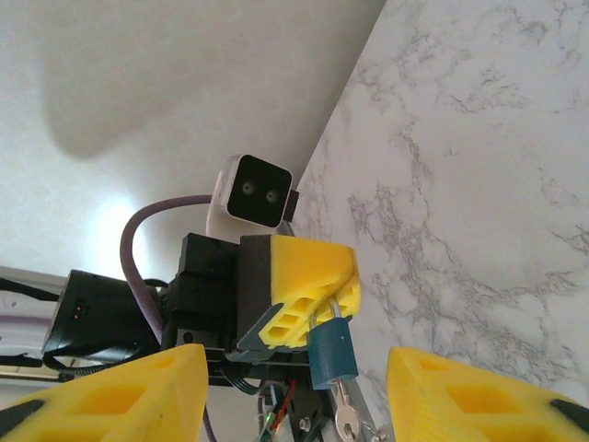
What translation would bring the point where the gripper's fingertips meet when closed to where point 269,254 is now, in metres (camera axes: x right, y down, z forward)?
(-0.013, -0.021, 0.080)

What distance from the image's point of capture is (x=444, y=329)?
10.50 inches

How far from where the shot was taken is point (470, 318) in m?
0.25

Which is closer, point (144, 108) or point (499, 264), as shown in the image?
point (499, 264)

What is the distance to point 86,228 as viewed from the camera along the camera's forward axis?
2.104ft

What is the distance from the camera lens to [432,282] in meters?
0.29

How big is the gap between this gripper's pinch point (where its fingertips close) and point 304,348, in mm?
105

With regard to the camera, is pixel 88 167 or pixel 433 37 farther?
pixel 88 167

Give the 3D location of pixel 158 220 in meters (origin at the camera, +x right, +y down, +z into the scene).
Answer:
(-0.244, -0.006, 0.650)

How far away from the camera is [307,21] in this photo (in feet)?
1.78

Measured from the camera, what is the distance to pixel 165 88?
1.779 feet

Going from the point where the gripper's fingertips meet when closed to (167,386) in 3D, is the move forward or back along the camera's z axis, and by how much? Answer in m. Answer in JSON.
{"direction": "back", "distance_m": 0.024}

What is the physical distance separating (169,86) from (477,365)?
0.53m

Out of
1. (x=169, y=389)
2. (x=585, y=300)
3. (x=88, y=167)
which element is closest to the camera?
(x=169, y=389)

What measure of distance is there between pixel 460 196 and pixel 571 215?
8.4cm

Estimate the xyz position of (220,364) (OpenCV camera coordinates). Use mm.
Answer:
(-44, 84, 216)

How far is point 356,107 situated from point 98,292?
1.260ft

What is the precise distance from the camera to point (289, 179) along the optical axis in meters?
0.25

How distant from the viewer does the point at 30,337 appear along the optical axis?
0.34 meters

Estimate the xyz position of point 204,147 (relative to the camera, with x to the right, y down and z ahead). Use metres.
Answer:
(-0.150, -0.128, 0.606)

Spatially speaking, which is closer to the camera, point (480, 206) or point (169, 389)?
point (169, 389)

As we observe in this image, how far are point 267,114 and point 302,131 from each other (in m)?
0.07

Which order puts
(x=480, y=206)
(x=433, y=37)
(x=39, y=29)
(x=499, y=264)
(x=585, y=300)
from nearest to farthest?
1. (x=585, y=300)
2. (x=499, y=264)
3. (x=480, y=206)
4. (x=433, y=37)
5. (x=39, y=29)

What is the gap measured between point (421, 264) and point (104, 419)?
0.28 metres

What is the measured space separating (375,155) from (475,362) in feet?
0.80

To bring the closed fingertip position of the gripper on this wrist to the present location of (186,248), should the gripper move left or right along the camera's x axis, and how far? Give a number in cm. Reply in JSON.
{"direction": "left", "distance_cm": 6.1}

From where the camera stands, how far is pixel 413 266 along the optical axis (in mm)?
312
